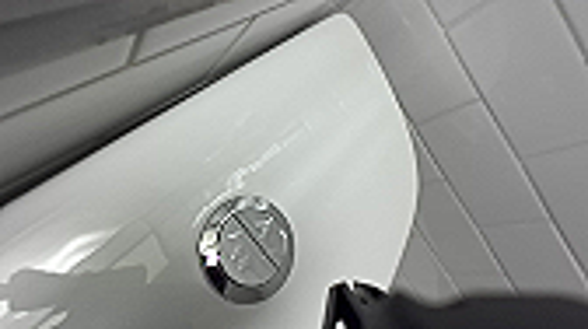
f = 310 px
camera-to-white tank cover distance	24.2 cm.
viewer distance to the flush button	17.5 cm.
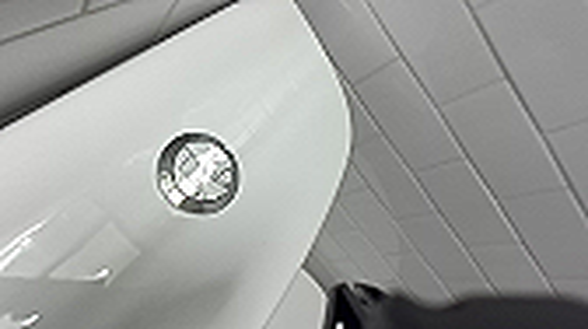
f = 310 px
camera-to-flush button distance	21.5 cm.
